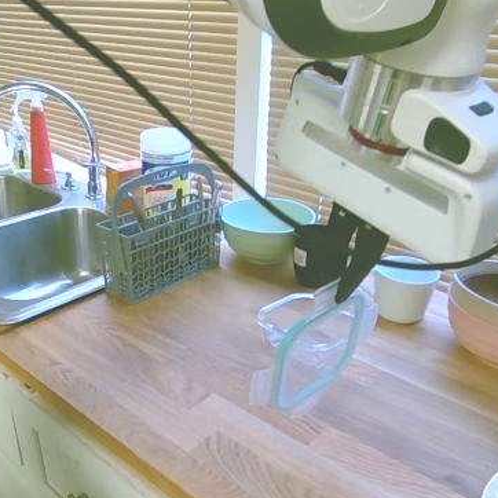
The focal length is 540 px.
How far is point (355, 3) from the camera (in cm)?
27.6
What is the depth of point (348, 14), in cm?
27.9
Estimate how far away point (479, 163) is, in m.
0.325
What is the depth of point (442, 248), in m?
0.381
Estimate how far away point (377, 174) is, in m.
0.404
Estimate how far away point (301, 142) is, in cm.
45.3
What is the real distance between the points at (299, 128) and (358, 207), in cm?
8.5
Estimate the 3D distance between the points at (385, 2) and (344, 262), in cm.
23.3
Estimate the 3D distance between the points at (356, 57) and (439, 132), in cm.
7.6
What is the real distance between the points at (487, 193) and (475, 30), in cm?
9.7
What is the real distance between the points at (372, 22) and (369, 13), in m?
0.005
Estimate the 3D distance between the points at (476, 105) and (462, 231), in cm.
8.0
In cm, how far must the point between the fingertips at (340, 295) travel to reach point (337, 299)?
1.3
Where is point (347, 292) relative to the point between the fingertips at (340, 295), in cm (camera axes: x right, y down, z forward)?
0.1, -0.2, -1.9
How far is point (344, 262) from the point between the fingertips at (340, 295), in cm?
4.3
